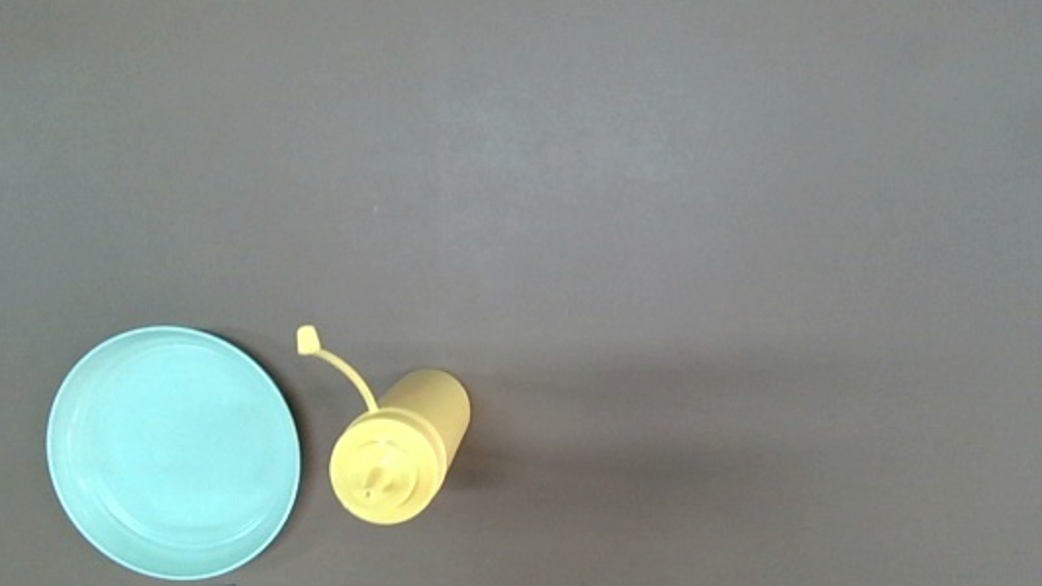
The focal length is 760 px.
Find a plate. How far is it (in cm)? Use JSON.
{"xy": [173, 449], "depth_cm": 59.2}
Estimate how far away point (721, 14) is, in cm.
53.5
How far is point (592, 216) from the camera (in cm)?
55.8
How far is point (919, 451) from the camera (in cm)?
56.4
